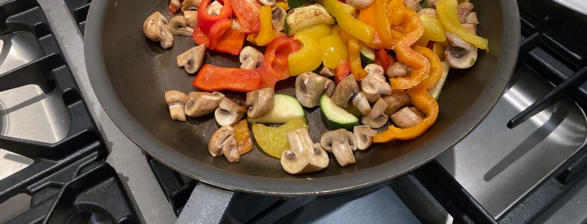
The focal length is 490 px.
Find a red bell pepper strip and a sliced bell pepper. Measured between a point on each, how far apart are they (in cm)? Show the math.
Red bell pepper strip: pixel (226, 79), depth ≈ 36.9 cm
Sliced bell pepper: pixel (418, 102), depth ≈ 34.1 cm
Gap in the image plane ≈ 13.8 cm
Depth gap = 36.9 - 34.1 = 2.8 cm
Total distance = √(gap in the image plane² + depth gap²) = √(13.8² + 2.8²) = 14.1 cm
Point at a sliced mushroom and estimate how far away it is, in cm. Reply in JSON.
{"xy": [303, 154], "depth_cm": 31.5}
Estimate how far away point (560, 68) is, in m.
0.388
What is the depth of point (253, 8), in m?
0.392
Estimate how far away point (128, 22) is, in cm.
38.9
